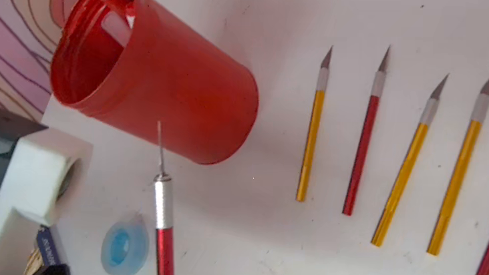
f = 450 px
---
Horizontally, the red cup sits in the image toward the left.
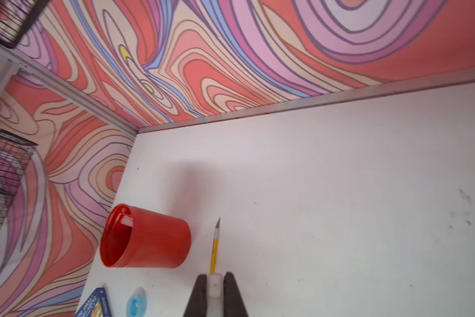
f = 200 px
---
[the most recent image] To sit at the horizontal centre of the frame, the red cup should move right.
